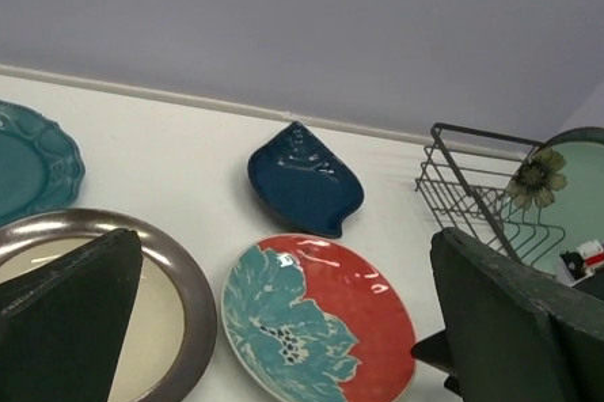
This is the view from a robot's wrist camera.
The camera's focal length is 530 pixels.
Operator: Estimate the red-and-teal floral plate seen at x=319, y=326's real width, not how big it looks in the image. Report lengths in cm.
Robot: 20.9
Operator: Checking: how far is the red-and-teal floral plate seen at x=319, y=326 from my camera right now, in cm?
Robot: 55.2
